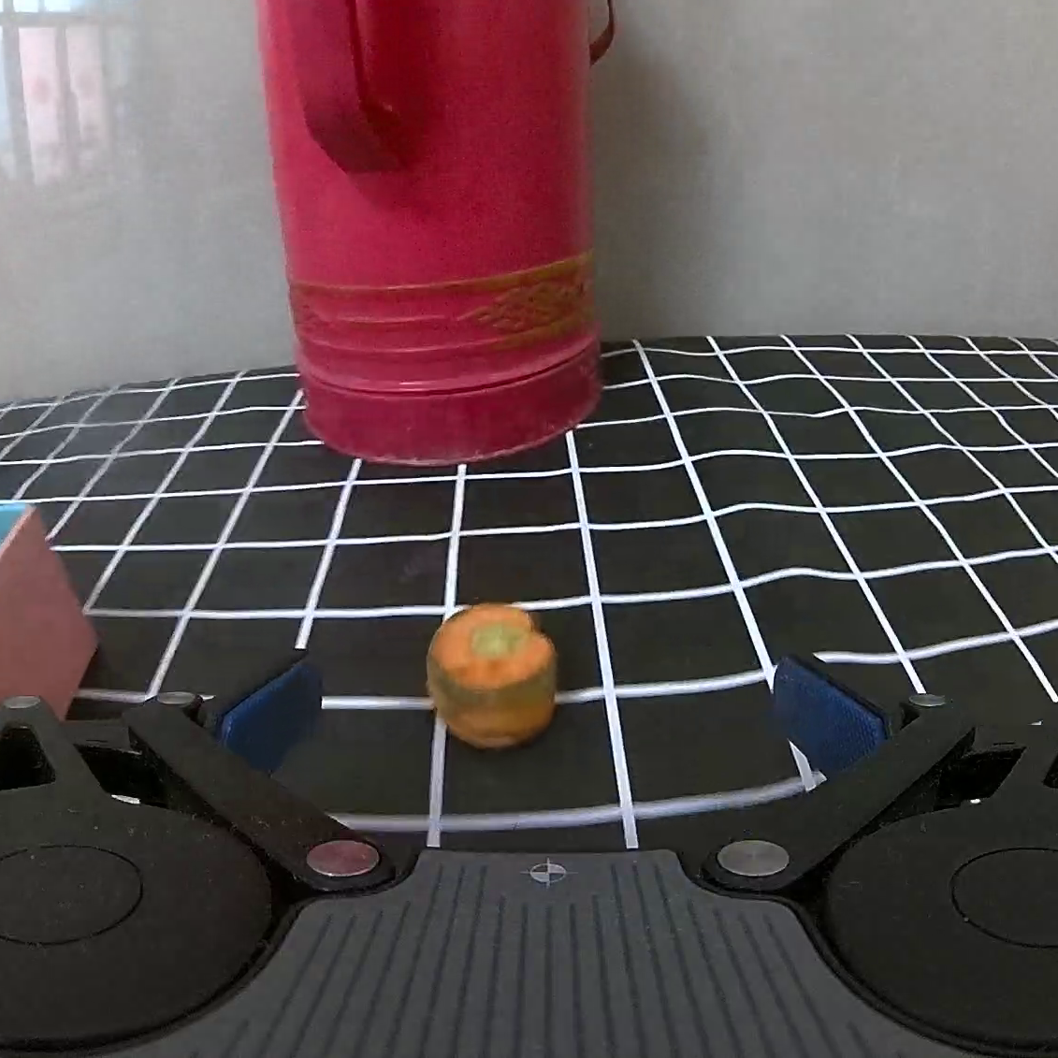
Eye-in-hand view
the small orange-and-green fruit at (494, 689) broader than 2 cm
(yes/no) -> yes
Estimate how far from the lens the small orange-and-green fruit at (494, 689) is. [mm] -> 163 mm
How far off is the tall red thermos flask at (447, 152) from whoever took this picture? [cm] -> 22.6 cm
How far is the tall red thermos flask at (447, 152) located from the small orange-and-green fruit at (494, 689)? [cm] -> 18.1 cm
